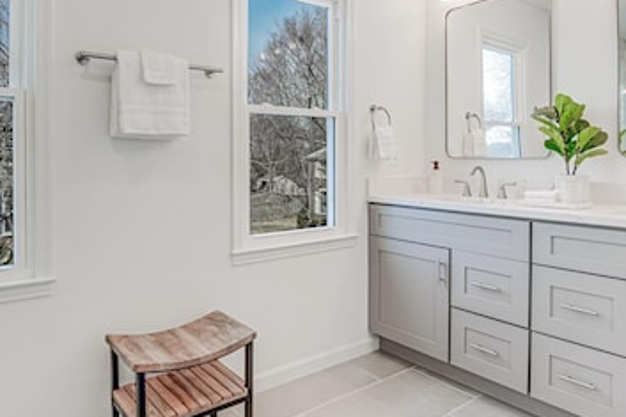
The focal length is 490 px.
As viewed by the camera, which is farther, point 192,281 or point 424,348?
point 424,348

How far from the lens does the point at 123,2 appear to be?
1894 mm

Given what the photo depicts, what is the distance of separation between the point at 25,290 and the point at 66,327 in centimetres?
23

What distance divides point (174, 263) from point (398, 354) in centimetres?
146

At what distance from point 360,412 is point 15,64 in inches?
82.0

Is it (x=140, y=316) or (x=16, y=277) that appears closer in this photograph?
(x=16, y=277)

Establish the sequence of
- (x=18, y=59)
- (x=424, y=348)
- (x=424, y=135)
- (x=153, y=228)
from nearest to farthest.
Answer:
1. (x=18, y=59)
2. (x=153, y=228)
3. (x=424, y=348)
4. (x=424, y=135)

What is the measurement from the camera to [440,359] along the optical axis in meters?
2.65

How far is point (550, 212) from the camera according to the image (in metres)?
2.19

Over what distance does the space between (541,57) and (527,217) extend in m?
1.00

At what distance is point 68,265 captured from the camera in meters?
1.86

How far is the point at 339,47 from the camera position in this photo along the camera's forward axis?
9.01 feet

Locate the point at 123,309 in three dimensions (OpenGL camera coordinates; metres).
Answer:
(-0.80, -0.42, -2.03)

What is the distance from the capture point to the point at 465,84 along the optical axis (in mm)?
3032

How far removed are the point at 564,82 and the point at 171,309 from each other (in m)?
2.27

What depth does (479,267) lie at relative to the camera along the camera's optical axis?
2430 millimetres

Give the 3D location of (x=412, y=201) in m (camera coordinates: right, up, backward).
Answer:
(0.52, 0.05, -2.71)

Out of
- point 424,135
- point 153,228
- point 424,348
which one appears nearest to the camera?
point 153,228

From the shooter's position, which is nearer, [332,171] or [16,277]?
[16,277]

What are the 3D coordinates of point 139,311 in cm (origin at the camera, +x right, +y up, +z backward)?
(-75, -43, -208)

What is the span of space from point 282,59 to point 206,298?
1308 millimetres

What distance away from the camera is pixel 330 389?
256 centimetres

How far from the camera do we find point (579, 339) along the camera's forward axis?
2.14 meters
